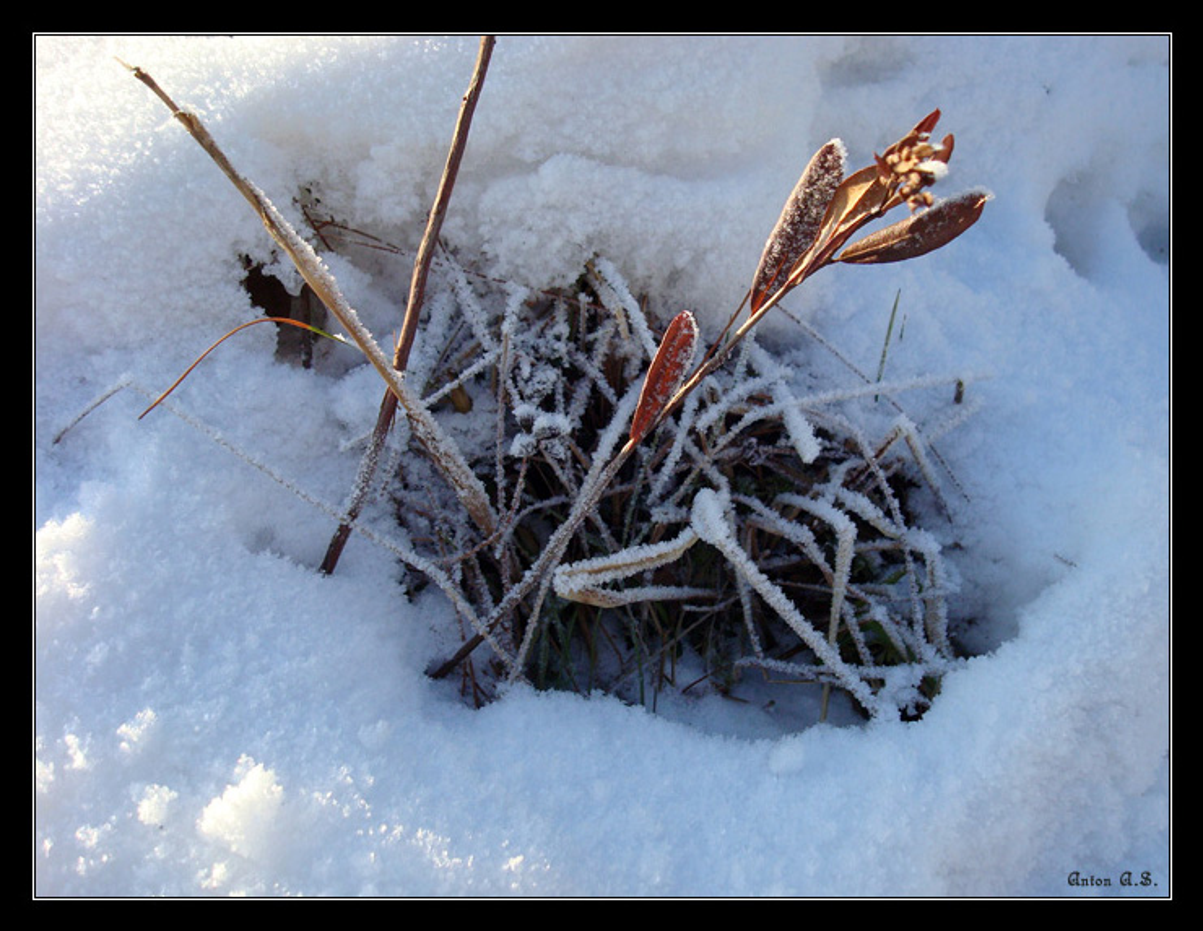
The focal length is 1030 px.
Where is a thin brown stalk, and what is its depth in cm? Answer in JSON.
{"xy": [410, 309], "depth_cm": 23.6}
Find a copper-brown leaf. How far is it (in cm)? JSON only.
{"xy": [799, 221], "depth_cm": 19.8}
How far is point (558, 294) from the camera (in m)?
0.31
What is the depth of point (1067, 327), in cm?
33.4
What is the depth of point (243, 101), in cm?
29.6
